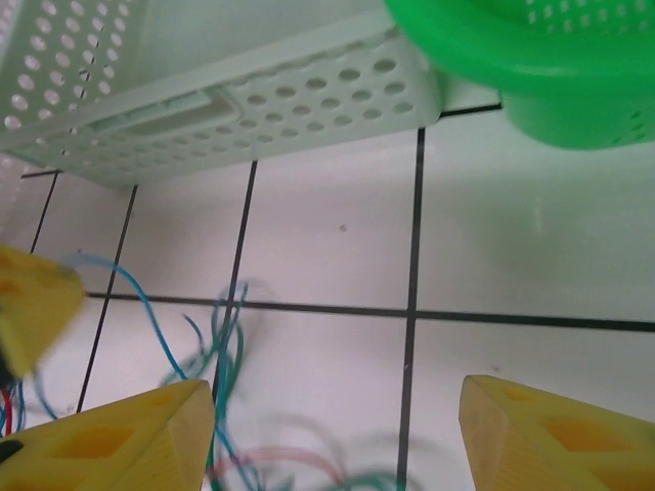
How far laterally do the gripper fingers have to travel to be aligned with the pale green basket at (113,117) in mm? Leave out the unit. Count left as positive.
Answer:
98
Does the robot need to move its hand up or down, as its camera sees things, to point at the bright green basket at (569,63)?
Answer:
up
how far forward along the approach axis is the bright green basket at (569,63) relative to the finger tips
In mm, please. Leave out the unit.
Answer:
23
Is the gripper to the left of the bright green basket at (569,63) in the image? True or false?
Answer:
True.
Up-down offset from the TCP line to the pale green basket at (113,117), per the wrist camera in mm? Leave out the unit. Positive means down.
Answer:
-46
